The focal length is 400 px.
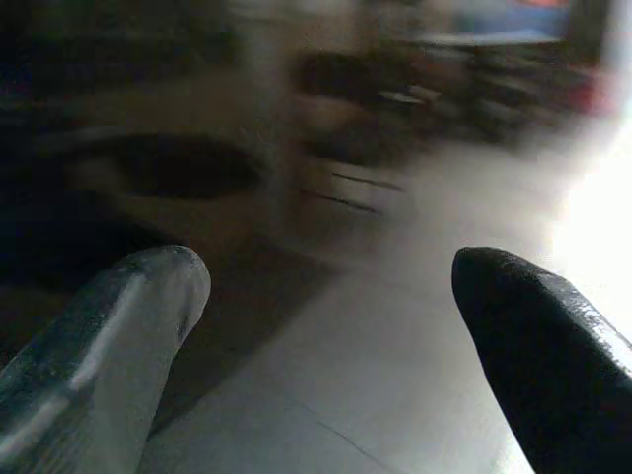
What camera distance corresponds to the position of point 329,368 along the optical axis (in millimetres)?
882

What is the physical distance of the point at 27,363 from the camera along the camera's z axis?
56 mm

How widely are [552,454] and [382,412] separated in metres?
0.854

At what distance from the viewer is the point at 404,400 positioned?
0.849m

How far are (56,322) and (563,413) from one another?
0.268ft

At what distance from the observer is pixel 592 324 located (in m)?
0.063

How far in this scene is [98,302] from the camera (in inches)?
2.58

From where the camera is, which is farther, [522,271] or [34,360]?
[522,271]

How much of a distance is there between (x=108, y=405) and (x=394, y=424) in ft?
2.870

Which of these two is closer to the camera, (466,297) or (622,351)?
(622,351)

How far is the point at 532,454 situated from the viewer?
0.233 ft

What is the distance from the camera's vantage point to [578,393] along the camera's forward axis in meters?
0.061

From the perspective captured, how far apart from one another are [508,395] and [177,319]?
0.068 meters

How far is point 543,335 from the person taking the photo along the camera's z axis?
0.223 ft

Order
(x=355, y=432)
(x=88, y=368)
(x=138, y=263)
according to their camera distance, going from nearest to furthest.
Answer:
(x=88, y=368) < (x=138, y=263) < (x=355, y=432)

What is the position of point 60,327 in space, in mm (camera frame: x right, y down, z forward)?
(-39, 15, 61)

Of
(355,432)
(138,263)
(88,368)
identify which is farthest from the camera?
(355,432)

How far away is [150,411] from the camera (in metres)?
0.073

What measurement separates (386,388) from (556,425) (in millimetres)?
864

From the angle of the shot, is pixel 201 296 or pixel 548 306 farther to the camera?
pixel 201 296

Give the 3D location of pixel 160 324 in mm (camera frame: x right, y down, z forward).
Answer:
(-30, 17, 76)

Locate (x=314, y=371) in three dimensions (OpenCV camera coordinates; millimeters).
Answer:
(-4, 306, 877)

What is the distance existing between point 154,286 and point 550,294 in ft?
0.236
